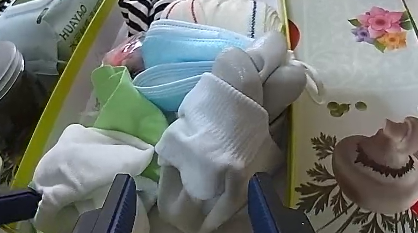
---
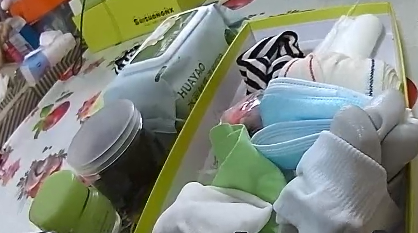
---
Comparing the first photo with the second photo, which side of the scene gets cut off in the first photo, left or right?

Left

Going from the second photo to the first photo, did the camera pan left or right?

Right

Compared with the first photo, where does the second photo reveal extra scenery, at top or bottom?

Top

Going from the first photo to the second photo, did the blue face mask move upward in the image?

No

